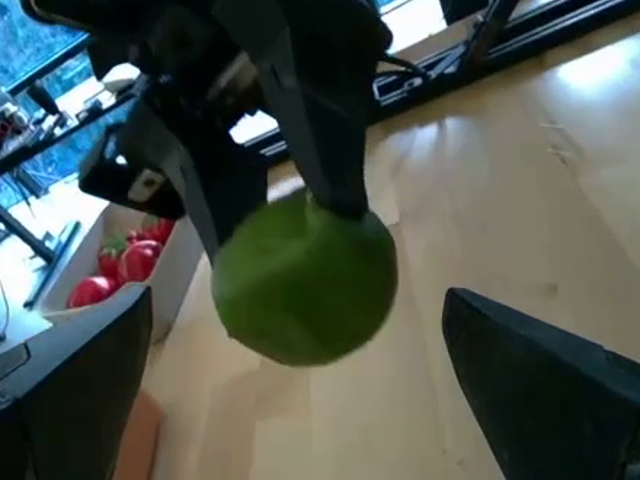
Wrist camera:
(1) In the image, which direction should the green lime be nudged to increase its distance from the tomato at (x=96, y=288), right or left?
a: left
b: right
Solution: b
(2) If this photo were flipped vertically, which side of the green lime would the tomato at (x=96, y=288) appear on, right or left?
a: right
b: left
Solution: b
(3) For a time-of-flight sensor at the lens, would the tomato at (x=96, y=288) or the green lime return its echo earlier? Select the tomato at (x=96, y=288) or the green lime.
a: the tomato
b: the green lime
Solution: b
